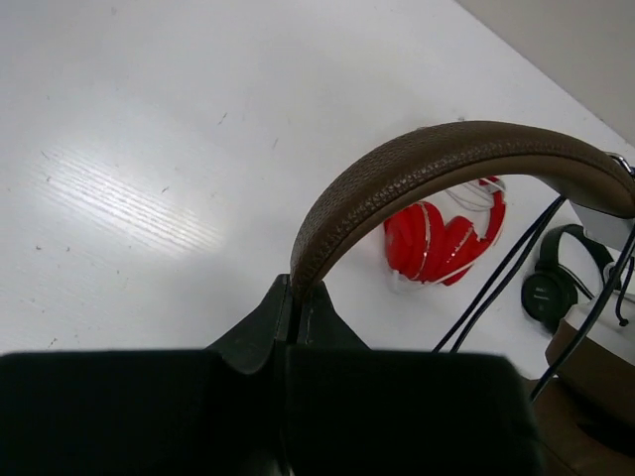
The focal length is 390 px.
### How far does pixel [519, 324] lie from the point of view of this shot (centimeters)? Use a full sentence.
The z-distance from the camera to pixel [519, 324] is 54.8 cm.

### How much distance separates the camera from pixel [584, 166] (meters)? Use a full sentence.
The range from the camera to pixel [584, 166] is 0.119 m.

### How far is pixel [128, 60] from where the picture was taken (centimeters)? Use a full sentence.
Along the camera's viewing axis, pixel [128, 60] is 40.9 cm out.

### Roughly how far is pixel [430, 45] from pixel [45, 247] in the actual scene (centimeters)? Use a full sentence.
The 3D distance between pixel [430, 45] and pixel [45, 247] comes to 52.0 cm.

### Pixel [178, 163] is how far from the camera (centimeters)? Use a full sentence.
The z-distance from the camera to pixel [178, 163] is 42.0 cm.

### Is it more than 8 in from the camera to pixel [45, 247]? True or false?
True

